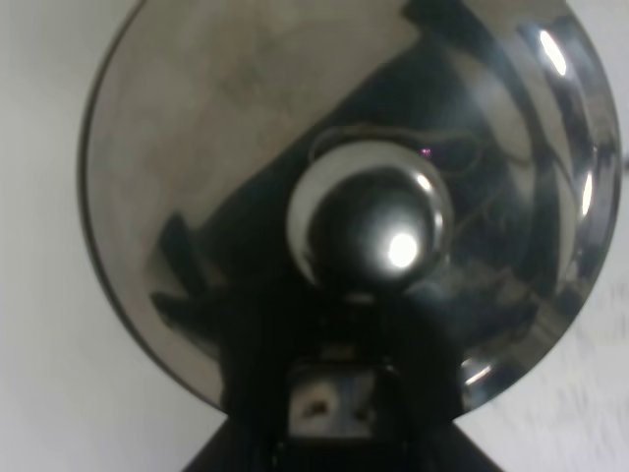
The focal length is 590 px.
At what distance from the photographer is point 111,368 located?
25.1 cm

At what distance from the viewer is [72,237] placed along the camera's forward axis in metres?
0.24

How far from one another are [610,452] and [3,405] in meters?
0.26

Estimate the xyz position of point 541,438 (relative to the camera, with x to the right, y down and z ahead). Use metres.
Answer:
(0.092, 0.082, 0.249)

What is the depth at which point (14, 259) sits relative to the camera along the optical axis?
24.5 cm

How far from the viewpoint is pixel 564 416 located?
0.811 ft

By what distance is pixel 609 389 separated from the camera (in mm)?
245

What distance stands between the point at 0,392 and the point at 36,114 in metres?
0.12

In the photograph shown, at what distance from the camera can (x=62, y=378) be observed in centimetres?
25.3

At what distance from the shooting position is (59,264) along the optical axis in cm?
24.5

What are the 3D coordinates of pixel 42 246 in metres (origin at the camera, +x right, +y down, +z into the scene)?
(-0.112, 0.002, 0.244)

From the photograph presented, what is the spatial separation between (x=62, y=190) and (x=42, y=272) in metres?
0.04

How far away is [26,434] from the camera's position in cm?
25.8

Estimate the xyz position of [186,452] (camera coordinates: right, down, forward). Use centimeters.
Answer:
(-5.7, 9.1, 25.6)

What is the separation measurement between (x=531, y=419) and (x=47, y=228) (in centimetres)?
21.2

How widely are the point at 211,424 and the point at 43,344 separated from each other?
0.08 m

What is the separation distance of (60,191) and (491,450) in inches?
8.09

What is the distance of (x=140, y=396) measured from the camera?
253mm
